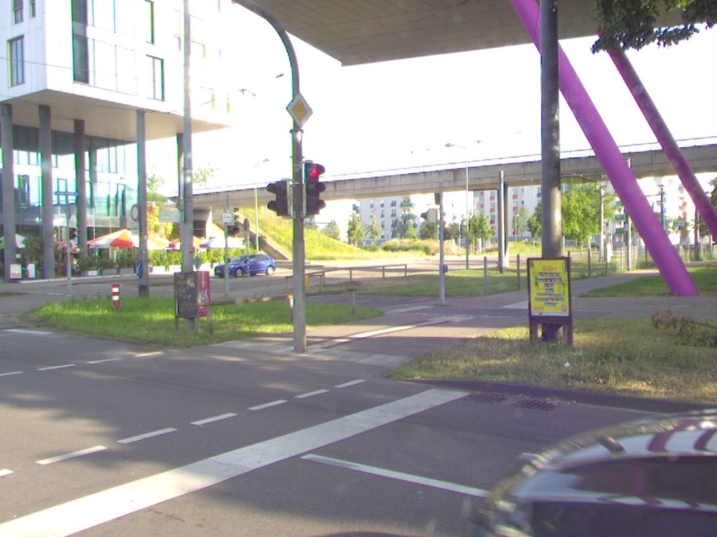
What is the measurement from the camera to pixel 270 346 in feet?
36.6

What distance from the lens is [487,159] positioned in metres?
44.7

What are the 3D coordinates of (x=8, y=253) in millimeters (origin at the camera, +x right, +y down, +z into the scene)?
(-21536, -916, 42587)

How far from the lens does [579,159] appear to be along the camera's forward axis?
40.2 meters

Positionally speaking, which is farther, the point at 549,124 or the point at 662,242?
the point at 662,242

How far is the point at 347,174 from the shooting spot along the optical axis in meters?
53.1

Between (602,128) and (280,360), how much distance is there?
13.5m

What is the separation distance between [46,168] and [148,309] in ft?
96.1

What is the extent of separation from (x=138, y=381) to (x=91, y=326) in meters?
5.90

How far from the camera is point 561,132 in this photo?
9725 mm

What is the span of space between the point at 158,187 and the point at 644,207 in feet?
241

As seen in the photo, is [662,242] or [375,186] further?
[375,186]

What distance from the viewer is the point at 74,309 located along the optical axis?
57.2ft

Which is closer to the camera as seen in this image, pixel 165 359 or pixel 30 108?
pixel 165 359

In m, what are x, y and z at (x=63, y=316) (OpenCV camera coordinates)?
(-6.78, 1.06, 15.79)

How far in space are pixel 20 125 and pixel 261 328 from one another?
43.8 m

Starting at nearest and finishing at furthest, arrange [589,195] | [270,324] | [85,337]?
[85,337] → [270,324] → [589,195]

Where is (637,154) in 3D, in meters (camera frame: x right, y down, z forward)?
(17.50, -6.88, 37.91)

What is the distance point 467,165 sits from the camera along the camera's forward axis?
4351cm

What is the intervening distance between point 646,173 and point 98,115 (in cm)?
3678

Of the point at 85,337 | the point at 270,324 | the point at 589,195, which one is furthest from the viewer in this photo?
the point at 589,195

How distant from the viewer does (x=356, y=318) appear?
15.0m

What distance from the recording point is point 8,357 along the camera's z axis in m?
10.4
